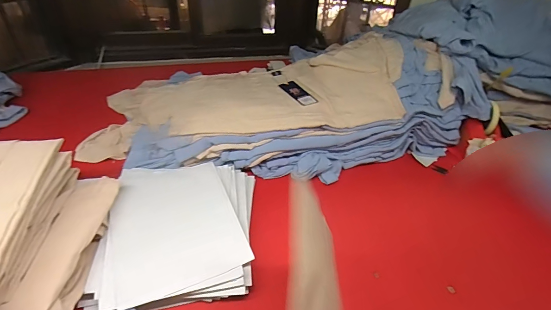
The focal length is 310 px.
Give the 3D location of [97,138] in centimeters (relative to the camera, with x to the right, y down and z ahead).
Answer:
(-42.8, -4.0, 74.3)

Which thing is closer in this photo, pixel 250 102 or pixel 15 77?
pixel 250 102

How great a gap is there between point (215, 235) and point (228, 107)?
0.958 ft

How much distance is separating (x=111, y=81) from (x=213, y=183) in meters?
0.586

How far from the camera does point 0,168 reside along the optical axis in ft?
1.536

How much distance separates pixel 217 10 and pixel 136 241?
3.929ft

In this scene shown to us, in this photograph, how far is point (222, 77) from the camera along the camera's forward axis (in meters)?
0.827

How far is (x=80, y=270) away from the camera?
0.467 meters

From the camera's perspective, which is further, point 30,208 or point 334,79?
point 334,79

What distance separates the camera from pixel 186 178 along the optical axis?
0.628 m

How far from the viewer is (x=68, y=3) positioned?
118.8 cm

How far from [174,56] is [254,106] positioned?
2.928 ft

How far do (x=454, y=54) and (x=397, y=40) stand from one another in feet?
0.488

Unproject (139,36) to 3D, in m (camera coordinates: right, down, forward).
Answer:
(-0.596, -0.517, 1.354)

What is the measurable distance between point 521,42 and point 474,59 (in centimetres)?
25.6

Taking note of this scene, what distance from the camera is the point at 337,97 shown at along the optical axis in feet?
2.509

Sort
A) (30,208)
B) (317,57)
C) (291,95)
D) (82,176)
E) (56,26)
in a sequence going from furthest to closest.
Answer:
(56,26) → (317,57) → (291,95) → (82,176) → (30,208)

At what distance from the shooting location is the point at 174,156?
0.647 meters

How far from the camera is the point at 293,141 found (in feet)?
2.242

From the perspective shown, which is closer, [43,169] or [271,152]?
[43,169]

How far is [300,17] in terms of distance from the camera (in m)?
1.392

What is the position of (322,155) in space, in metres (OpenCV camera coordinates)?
(0.104, 0.002, 0.691)

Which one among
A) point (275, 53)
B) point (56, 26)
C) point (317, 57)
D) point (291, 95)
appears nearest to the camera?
point (291, 95)
